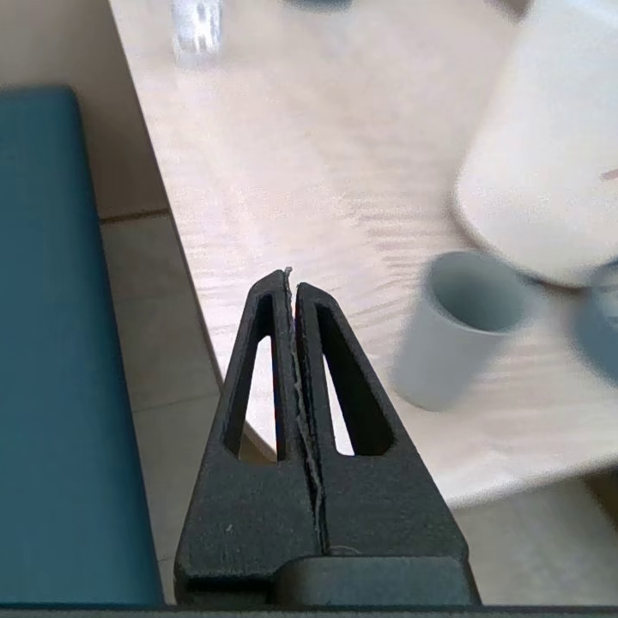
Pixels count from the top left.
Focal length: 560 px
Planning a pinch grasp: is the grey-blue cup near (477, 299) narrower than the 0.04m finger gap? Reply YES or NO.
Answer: NO
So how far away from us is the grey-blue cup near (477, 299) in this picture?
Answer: Approx. 41.5cm
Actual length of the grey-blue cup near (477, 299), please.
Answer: Approx. 12.8cm
